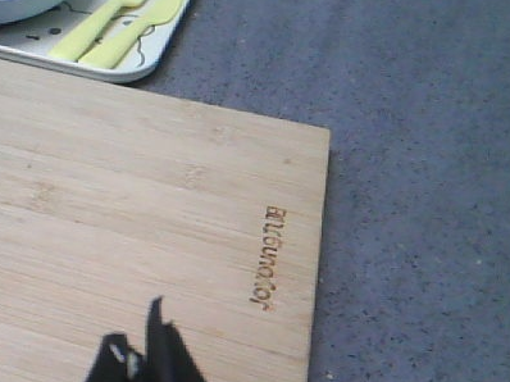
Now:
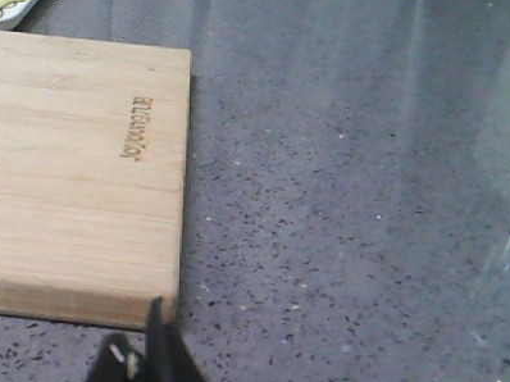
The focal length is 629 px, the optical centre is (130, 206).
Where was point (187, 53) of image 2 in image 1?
[326, 133]
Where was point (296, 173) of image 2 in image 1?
[425, 315]
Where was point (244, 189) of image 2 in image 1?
[368, 333]
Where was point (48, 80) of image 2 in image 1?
[184, 174]
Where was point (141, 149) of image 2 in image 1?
[271, 291]
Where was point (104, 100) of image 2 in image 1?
[238, 210]
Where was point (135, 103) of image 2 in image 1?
[268, 216]
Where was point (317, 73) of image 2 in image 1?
[463, 154]
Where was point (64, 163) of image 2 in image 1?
[197, 307]
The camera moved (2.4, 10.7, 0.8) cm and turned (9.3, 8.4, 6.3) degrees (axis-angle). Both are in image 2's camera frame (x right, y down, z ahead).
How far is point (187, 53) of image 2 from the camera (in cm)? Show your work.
Match in image 1: (326, 133)
Lens distortion: small
With the camera's turn undone = (326, 133) rotated by (-9.3, -8.4, -6.3) degrees = (224, 221)
Shift in y = 221 - 53 = 168 px
Pixels from centre = 221 - 206 = 15 px
Depth = (focal length * move down - pixels from centre * move ahead) / shift = (629 * 10.7 - 15 * 0.8) / 168 = (6730.3 - 12) / 168 = 6718.3 / 168 = 40.0 cm
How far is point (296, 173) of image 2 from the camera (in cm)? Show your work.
Match in image 1: (425, 315)
Lens distortion: small
With the camera's turn undone = (425, 315) rotated by (-9.3, -8.4, -6.3) degrees = (343, 386)
Shift in y = 386 - 173 = 213 px
Pixels from centre = 386 - 206 = 180 px
Depth = (focal length * move down - pixels from centre * move ahead) / shift = (629 * 10.7 - 180 * 0.8) / 213 = (6730.3 - 144) / 213 = 6586.3 / 213 = 30.9 cm
